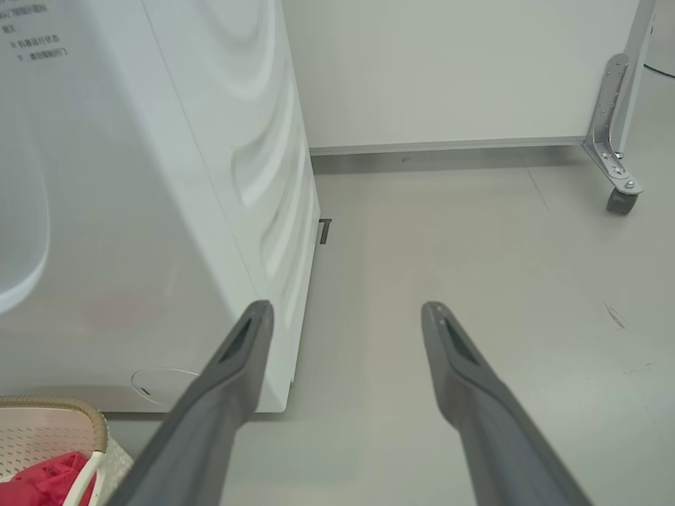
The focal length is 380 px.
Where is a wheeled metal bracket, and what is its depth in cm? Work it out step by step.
Pixel: (598, 145)
Edges: (603, 78), (617, 213)
Apparent size = sqrt((617 - 603)^2 + (213 - 78)^2) = 136 px
Real size: about 24.6 cm
Distance from the camera = focal length * real size / apparent size = 380 * 24.6 / 136 = 68.7 cm
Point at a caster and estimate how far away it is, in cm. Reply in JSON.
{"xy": [622, 202], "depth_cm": 65.3}
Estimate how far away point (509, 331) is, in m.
0.524
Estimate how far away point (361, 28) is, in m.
0.652
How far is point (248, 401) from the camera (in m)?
0.082
